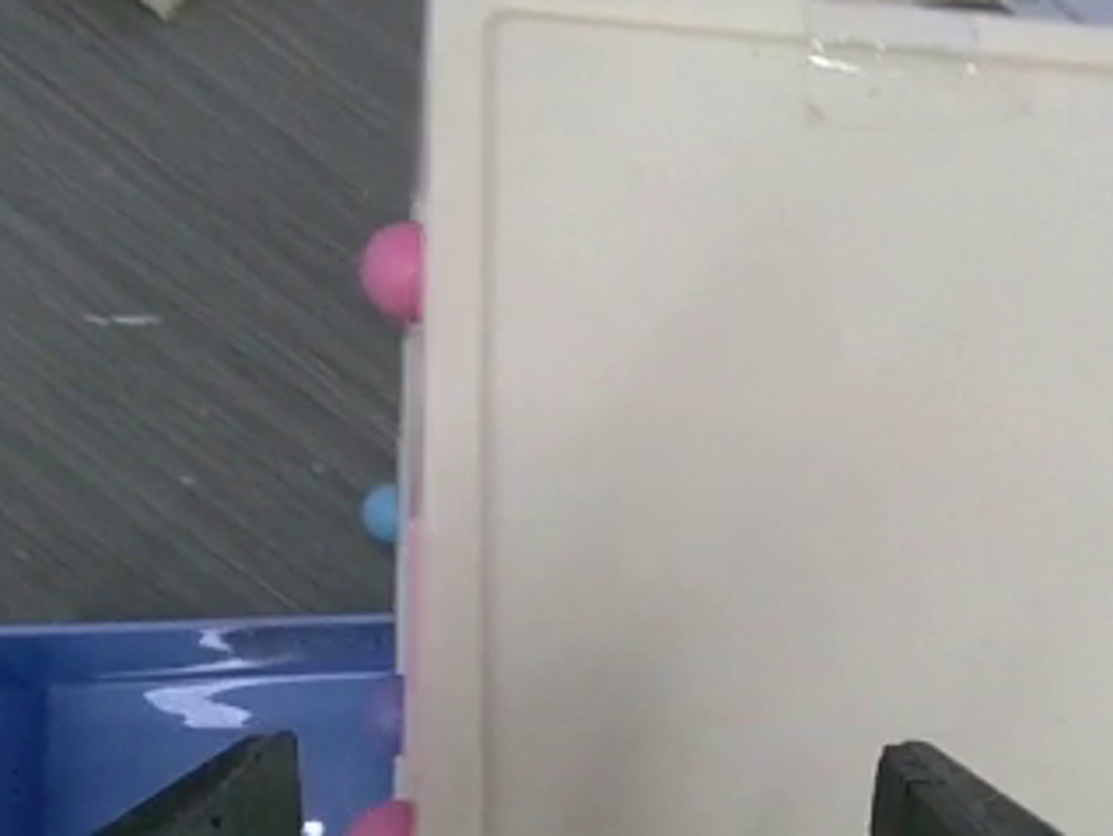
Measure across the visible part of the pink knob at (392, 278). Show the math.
Real size ≈ 1.8 cm
Endpoints: (392, 225), (392, 320)
Size in pixels = 320 - 225 = 95 px
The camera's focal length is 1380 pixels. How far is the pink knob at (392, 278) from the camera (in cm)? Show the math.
Distance from the camera = focal length * real size / size in pixels = 1380 * 1.8 / 95 = 26.1 cm
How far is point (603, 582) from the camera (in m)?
0.219
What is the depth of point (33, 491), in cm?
44.4
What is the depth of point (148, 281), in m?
0.467
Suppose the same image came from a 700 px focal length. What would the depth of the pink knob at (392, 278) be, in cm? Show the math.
Distance from the camera = focal length * real size / size in pixels = 700 * 1.8 / 95 = 13.3 cm
